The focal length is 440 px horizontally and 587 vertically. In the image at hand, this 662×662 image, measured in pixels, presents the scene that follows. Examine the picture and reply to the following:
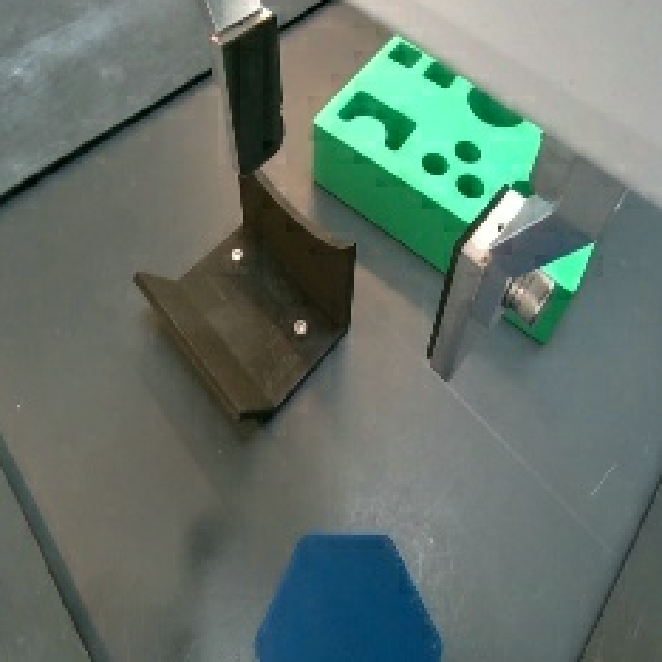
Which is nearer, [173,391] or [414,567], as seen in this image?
[414,567]

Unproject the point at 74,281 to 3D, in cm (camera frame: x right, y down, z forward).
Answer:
(-21.1, -3.1, 35.7)

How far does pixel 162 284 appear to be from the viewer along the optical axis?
329mm

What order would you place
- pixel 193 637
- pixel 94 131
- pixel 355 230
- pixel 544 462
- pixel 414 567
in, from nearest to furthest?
pixel 193 637 → pixel 414 567 → pixel 544 462 → pixel 355 230 → pixel 94 131

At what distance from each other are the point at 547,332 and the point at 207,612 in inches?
10.94

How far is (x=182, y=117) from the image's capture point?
454 millimetres

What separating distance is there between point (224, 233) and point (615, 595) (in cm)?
34.0

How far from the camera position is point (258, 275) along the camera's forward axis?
35.7 centimetres

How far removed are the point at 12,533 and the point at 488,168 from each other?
38.0cm

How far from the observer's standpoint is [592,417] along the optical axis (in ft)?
1.049

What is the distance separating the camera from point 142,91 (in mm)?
448

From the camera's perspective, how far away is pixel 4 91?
0.389 m

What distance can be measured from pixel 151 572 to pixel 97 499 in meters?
0.054

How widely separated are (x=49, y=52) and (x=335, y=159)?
285 mm

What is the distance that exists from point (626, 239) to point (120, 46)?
506 millimetres

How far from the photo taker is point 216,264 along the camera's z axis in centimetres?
36.1

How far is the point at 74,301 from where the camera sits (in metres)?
0.348

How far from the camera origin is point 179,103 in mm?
465

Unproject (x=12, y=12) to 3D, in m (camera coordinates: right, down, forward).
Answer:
(-0.291, -0.218, 0.391)

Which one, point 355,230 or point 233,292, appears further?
point 355,230

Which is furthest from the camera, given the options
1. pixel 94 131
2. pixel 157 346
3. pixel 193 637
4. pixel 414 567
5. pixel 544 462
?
pixel 94 131

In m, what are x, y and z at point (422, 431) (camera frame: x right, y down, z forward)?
(0.064, 0.053, 0.311)
